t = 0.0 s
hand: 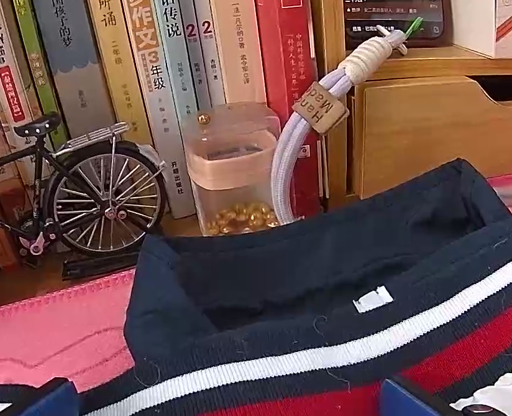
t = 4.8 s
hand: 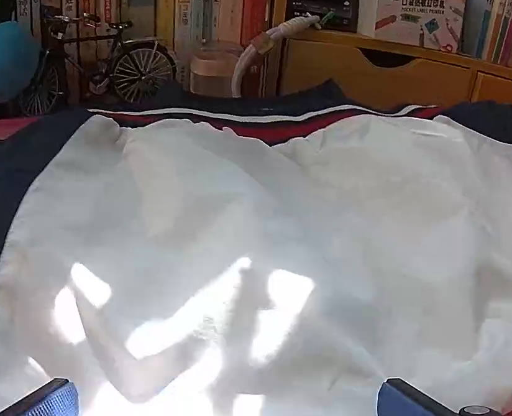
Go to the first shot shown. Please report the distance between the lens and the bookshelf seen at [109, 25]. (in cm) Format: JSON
{"result_cm": 23.2}
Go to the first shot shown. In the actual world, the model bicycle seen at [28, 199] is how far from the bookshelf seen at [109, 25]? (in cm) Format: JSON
{"result_cm": 10.5}
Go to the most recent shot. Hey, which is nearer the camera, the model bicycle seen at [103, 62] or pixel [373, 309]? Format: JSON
{"result": "pixel [373, 309]"}
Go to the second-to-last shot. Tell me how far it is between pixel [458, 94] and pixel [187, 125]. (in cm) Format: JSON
{"result_cm": 15.3}
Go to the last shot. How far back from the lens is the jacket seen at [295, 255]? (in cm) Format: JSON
{"result_cm": 20.3}
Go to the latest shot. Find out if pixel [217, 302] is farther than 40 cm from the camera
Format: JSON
{"result": false}
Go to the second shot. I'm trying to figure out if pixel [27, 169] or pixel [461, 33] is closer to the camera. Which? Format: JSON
{"result": "pixel [27, 169]"}
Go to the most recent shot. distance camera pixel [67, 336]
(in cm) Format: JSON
{"result_cm": 15.7}
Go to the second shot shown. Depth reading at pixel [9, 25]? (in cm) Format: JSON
{"result_cm": 35.2}
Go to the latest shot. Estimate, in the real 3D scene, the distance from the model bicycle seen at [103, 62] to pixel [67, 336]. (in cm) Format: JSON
{"result_cm": 34.6}
